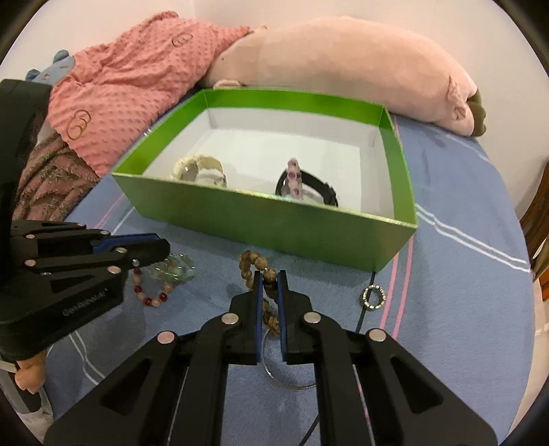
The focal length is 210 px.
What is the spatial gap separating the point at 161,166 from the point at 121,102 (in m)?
0.22

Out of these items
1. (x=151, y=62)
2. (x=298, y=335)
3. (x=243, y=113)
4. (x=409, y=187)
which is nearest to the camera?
(x=298, y=335)

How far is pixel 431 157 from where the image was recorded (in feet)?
0.90

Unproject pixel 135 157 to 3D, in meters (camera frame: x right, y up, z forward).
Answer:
(-0.152, 0.074, 0.193)

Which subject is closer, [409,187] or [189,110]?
[409,187]

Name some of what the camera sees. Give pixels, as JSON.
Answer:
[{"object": "small ring", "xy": [373, 297]}, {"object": "red-and-pink bead bracelet", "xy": [151, 297]}, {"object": "blue bedspread", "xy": [463, 274]}, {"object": "pale green bead bracelet", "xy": [177, 269]}, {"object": "thin metal bangle", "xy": [292, 374]}]

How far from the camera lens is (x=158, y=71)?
325mm

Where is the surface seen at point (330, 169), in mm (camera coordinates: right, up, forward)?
(74, 68, 251)

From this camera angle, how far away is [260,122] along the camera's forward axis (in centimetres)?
29.7

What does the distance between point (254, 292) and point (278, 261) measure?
87 mm

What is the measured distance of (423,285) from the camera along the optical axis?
0.16 m

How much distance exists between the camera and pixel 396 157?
0.17m

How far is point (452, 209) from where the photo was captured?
0.21 metres

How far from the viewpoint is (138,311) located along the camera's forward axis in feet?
0.52

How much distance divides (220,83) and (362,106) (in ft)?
1.04

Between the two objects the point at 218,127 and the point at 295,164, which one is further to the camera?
the point at 218,127

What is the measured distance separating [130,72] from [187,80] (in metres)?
0.14

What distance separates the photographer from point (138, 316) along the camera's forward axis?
0.15m
